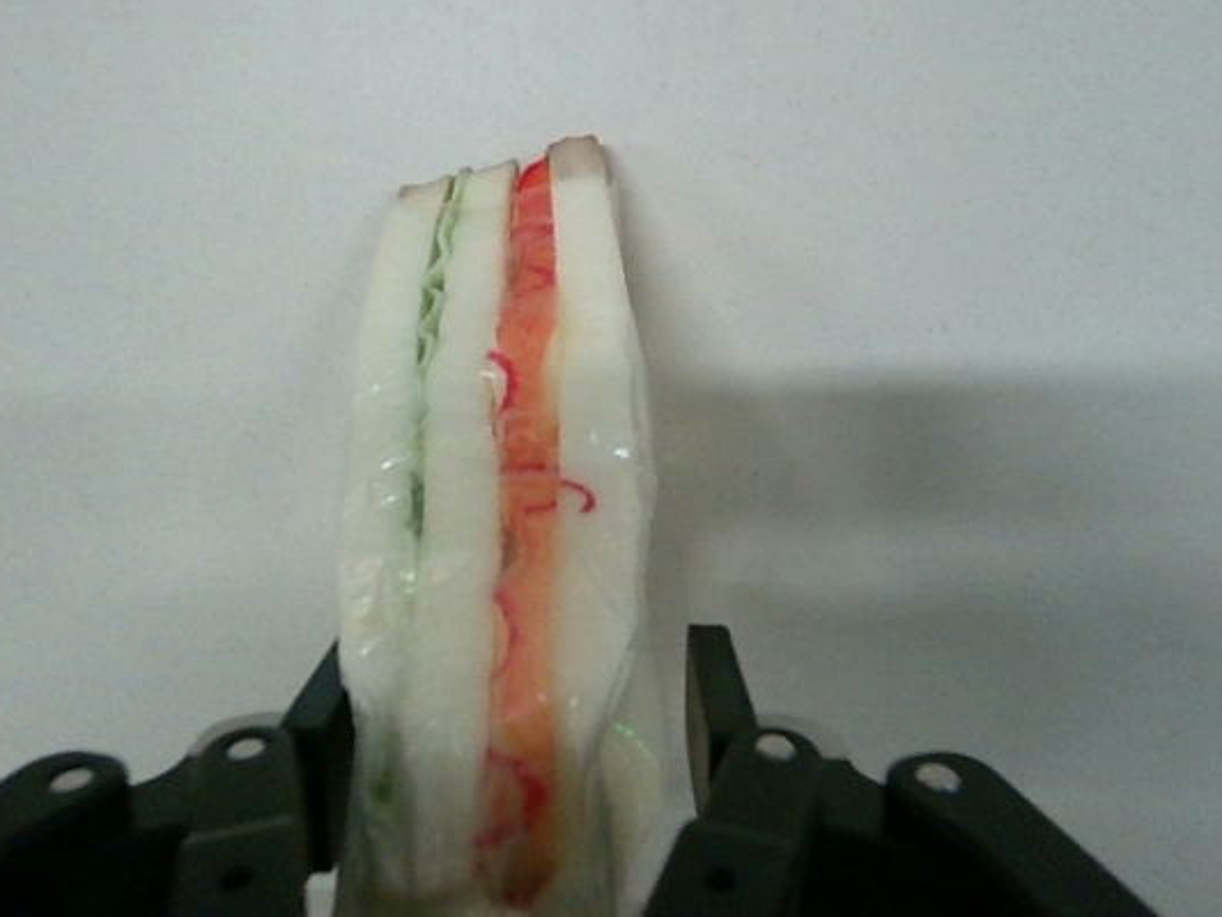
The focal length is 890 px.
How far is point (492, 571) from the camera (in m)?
0.132
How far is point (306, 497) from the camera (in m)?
0.215
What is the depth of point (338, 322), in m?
0.208
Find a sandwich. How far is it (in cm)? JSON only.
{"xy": [499, 481], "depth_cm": 13.7}
